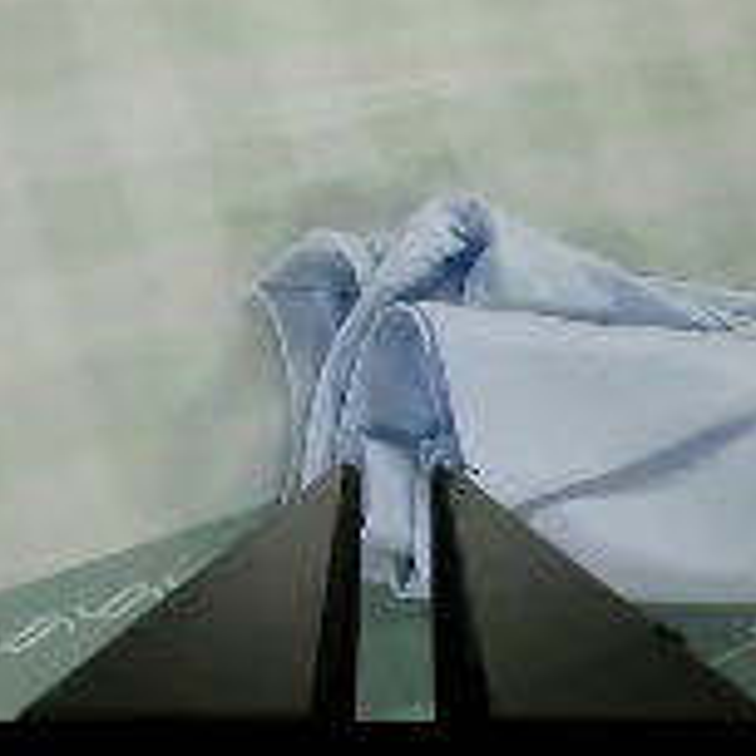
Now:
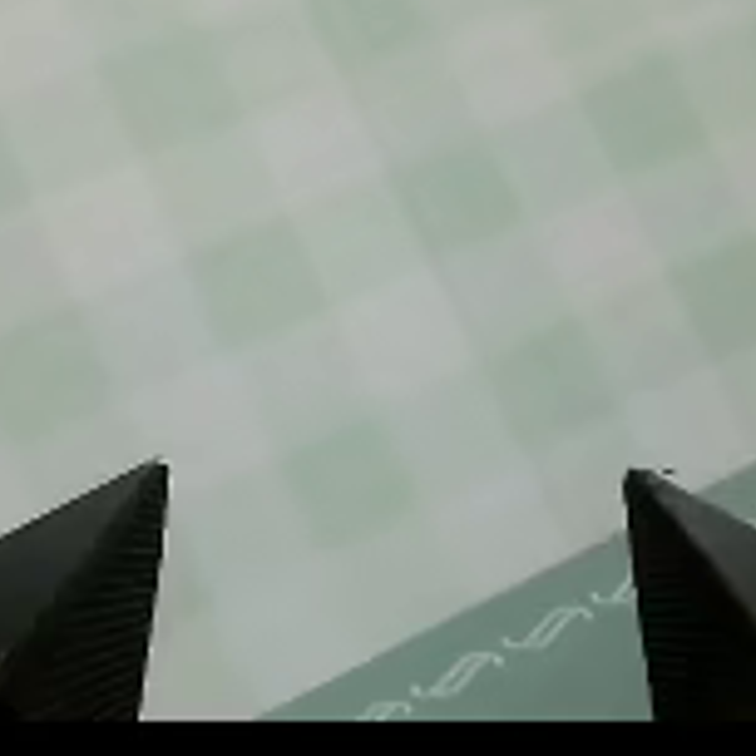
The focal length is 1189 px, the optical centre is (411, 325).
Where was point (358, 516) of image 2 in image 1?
[138, 422]
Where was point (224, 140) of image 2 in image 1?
[77, 99]
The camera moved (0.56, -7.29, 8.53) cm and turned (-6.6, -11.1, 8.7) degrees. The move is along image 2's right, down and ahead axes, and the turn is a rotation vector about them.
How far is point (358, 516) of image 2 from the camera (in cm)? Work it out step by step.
Match in image 1: (138, 422)
Lens distortion: small
Without the rotation = (138, 422) rotated by (6.6, 11.1, -8.7) degrees = (380, 306)
Parallax in y = 306 - 516 = -210 px
Pixels from centre = 306 - 325 = -19 px
Depth = (focal length * move down - pixels from centre * move ahead) / parallax = (1189 * (-7.29) - (-19) * 8.53) / (-210) = (-8667.81 - (-162.07)) / (-210) = -8505.74 / (-210) = 40.5 cm
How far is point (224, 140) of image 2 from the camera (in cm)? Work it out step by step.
Match in image 1: (77, 99)
Lens distortion: small
Without the rotation = (77, 99) rotated by (6.6, 11.1, -8.7) degrees = (270, 1)
Parallax in y = 1 - 140 = -139 px
Pixels from centre = 1 - 325 = -324 px
Depth = (focal length * move down - pixels from centre * move ahead) / parallax = (1189 * (-7.29) - (-324) * 8.53) / (-139) = (-8667.81 - (-2763.72)) / (-139) = -5904.09 / (-139) = 42.5 cm
